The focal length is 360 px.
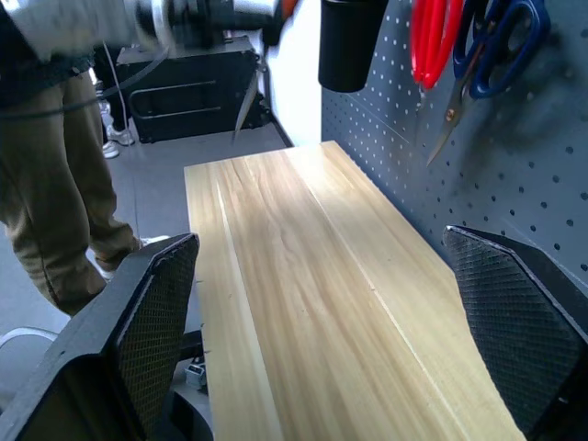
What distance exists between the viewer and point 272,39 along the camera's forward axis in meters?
0.309

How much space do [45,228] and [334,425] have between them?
31.17 inches

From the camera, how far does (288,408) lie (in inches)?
12.00

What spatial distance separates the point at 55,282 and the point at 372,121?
2.679 ft

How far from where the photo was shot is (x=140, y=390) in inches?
2.58

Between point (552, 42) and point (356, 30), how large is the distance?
186 millimetres

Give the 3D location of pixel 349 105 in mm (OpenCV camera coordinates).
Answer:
(107, -200, 635)

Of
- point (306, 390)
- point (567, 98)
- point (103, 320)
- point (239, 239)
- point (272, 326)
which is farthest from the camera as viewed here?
point (239, 239)

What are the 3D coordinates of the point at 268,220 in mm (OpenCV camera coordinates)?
(-29, 3, 521)

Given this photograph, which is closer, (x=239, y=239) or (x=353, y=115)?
(x=239, y=239)

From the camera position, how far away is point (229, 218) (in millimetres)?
532

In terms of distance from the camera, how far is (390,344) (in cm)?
34.8

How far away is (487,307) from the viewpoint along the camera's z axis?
8.3 centimetres

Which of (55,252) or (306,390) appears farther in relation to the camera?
(55,252)

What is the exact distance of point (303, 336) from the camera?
0.362 metres

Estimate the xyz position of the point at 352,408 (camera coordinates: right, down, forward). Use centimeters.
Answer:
(5.3, 15.9, 30.1)

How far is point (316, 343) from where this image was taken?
0.355 m

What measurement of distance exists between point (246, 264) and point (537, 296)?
40.0cm

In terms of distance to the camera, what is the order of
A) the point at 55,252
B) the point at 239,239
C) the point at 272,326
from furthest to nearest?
the point at 55,252 > the point at 239,239 > the point at 272,326

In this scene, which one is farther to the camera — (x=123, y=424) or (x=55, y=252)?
(x=55, y=252)

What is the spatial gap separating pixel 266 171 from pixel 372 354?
385mm

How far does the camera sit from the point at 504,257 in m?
0.077

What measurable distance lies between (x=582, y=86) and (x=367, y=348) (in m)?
0.269
